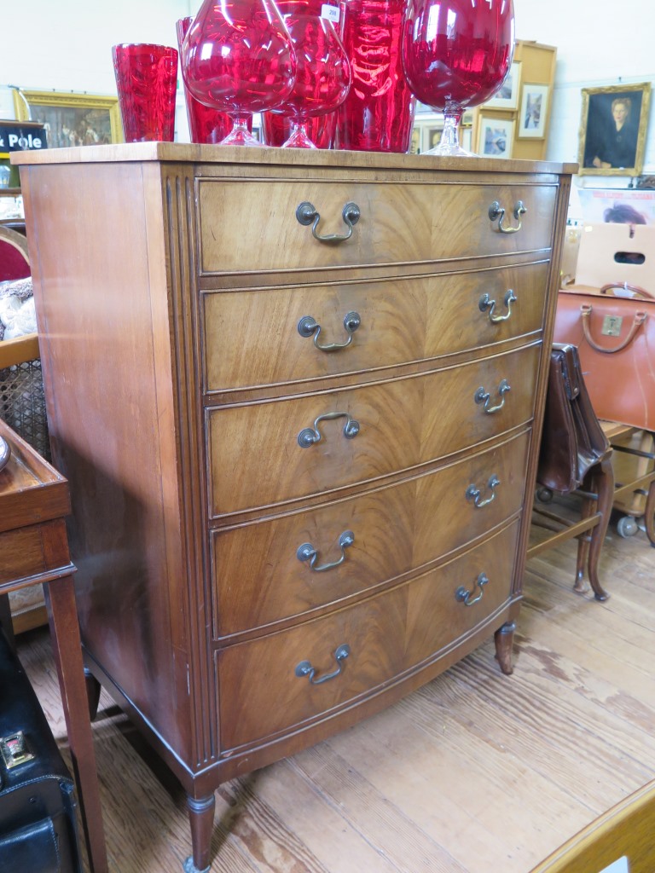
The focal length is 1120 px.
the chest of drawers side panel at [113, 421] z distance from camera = 1.8 metres
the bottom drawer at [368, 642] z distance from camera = 2.0 metres
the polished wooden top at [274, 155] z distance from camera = 1.6 metres
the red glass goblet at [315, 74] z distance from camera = 1.7 metres
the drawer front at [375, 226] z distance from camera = 1.7 metres
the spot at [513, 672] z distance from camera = 2.5 metres
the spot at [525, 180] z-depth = 2.0 metres
